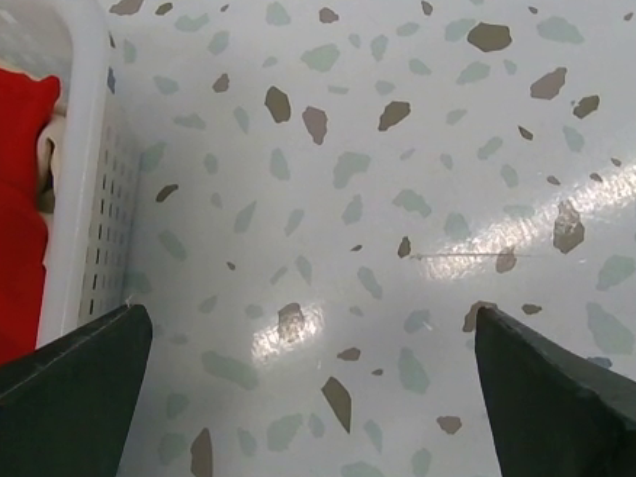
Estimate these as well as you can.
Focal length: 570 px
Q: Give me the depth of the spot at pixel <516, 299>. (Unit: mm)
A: Roughly 263 millimetres.
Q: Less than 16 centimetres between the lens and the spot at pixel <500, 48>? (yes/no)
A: No.
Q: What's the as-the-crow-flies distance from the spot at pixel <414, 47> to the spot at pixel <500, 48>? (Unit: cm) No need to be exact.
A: Roughly 4 centimetres.
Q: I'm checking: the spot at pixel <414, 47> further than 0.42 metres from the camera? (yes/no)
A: No.
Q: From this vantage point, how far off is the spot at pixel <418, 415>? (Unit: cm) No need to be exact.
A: Roughly 27 centimetres.
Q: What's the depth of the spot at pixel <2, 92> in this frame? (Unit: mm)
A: Roughly 214 millimetres.
